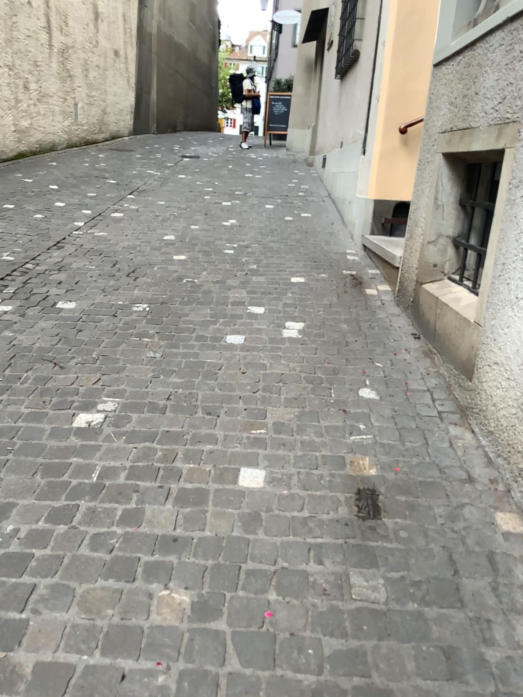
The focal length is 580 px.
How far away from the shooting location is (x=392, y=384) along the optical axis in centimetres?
266

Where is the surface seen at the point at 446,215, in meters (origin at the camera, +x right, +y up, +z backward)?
(0.98, 0.66, -3.03)

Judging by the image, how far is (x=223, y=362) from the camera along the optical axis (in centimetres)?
282

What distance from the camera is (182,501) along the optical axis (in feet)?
6.08

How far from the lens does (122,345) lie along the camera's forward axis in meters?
2.94

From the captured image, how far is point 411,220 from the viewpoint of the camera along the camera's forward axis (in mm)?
3457

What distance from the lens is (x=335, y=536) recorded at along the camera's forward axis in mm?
1729

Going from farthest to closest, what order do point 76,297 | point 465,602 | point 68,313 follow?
point 76,297, point 68,313, point 465,602

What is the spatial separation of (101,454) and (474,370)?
4.89 feet

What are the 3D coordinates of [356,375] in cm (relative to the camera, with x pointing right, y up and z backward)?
(46, -17, -273)

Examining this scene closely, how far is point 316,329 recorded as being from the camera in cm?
324

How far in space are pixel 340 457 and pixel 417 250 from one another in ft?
5.76

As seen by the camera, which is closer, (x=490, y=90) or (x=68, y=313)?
(x=490, y=90)

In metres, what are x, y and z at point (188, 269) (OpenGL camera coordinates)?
(-0.53, 0.52, -4.20)

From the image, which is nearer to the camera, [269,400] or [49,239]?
[269,400]

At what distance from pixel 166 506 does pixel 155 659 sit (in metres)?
0.54

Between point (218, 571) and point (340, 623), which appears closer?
point (340, 623)

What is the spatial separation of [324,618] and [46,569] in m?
0.76

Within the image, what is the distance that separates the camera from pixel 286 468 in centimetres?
204

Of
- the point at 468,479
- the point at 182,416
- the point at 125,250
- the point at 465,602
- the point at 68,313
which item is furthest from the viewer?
the point at 125,250

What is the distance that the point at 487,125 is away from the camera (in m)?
2.38

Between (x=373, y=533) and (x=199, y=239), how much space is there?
3652 millimetres

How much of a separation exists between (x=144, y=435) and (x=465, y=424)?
128 centimetres
